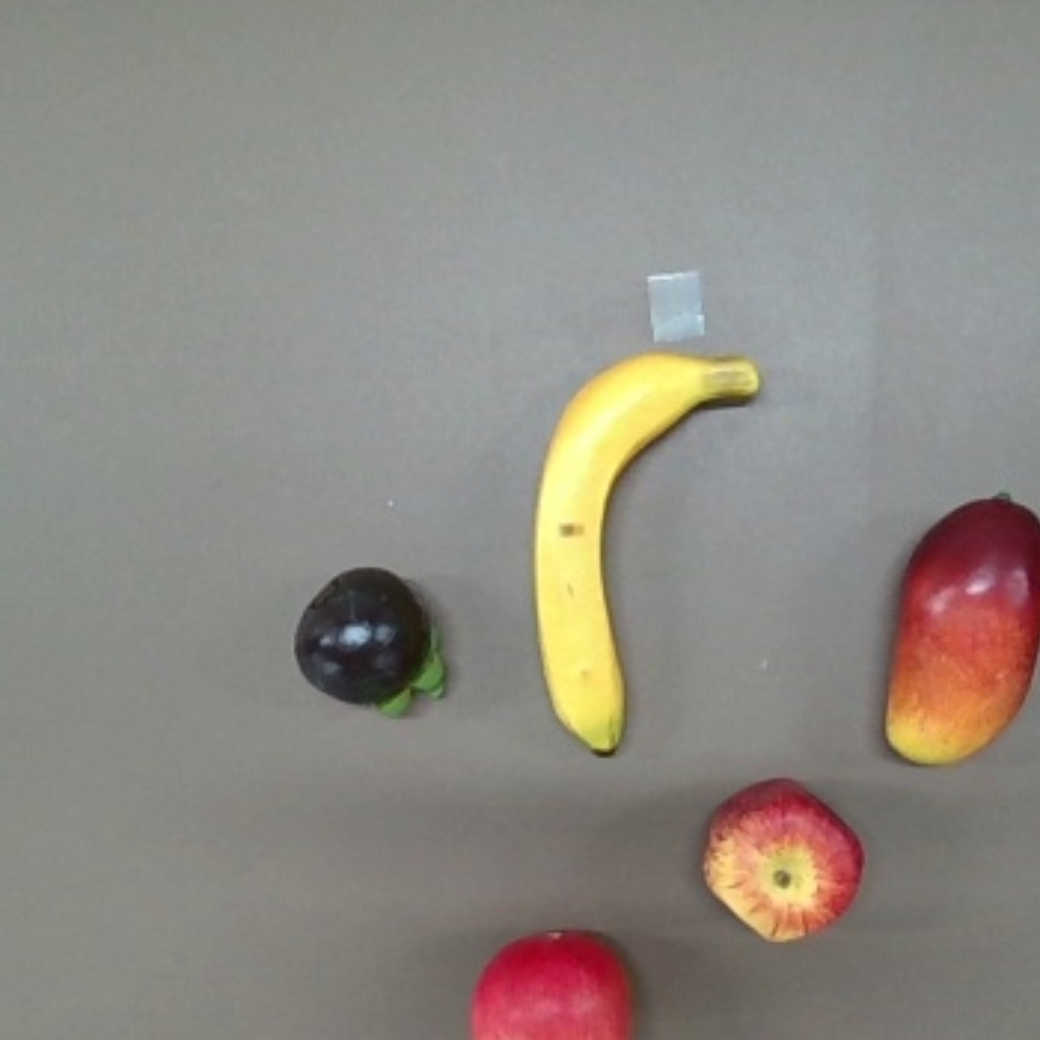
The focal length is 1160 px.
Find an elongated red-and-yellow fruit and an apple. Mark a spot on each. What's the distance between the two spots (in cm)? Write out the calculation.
Elongated red-and-yellow fruit: at (976, 595), depth ~ 48.5 cm
Apple: at (782, 863), depth ~ 50.2 cm
Difference in the image plane ~ 14.0 cm
Depth difference = 50.2 - 48.5 = 1.7 cm
Distance = sqrt(difference in the image plane**2 + depth difference**2) = sqrt(14.0**2 + 1.7**2) = 14.1 cm
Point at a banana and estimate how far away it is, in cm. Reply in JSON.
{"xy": [652, 393], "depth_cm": 50.9}
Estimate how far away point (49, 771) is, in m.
0.58
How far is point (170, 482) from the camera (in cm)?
55.5
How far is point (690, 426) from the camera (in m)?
0.54
